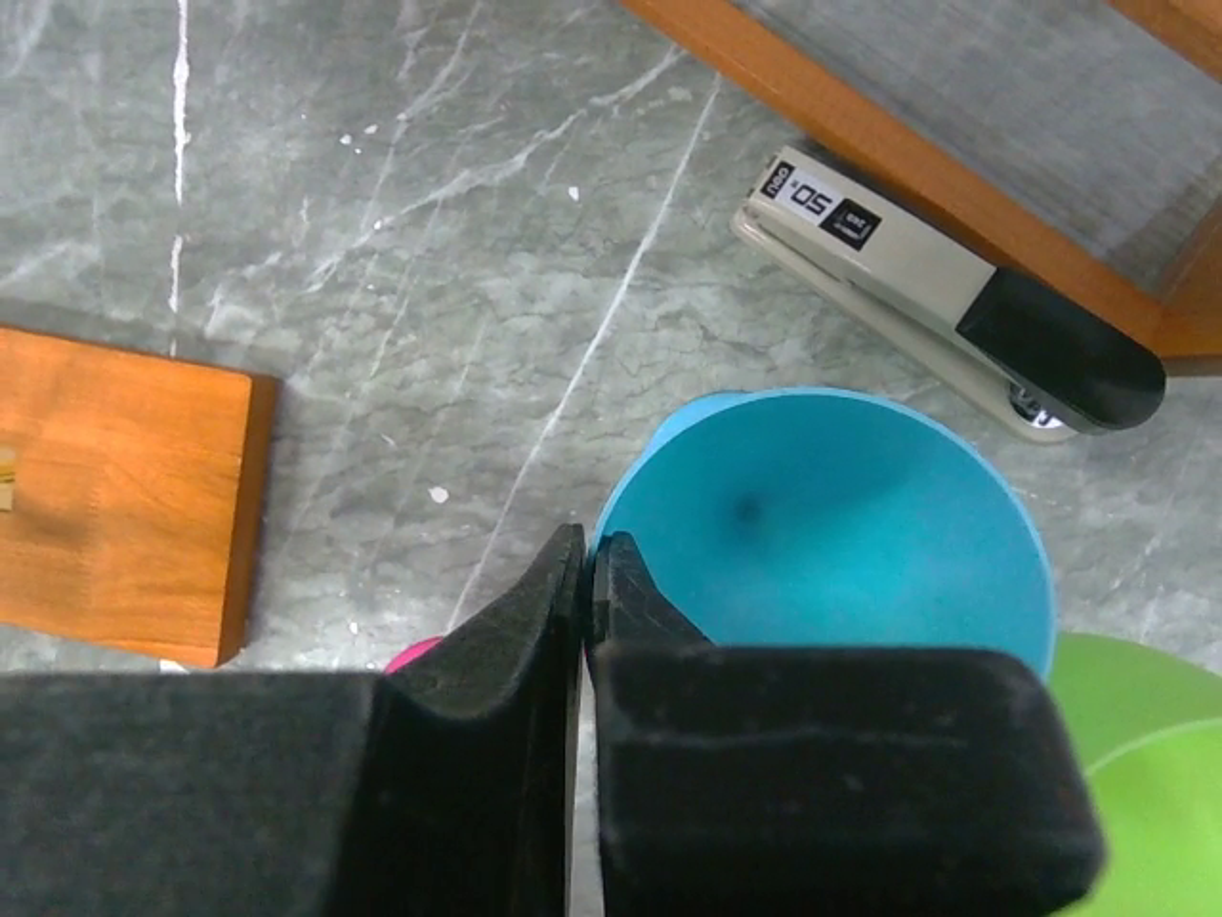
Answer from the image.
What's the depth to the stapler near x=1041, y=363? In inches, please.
9.2 in from the camera.
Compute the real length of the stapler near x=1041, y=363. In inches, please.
Approximately 5.7 in.
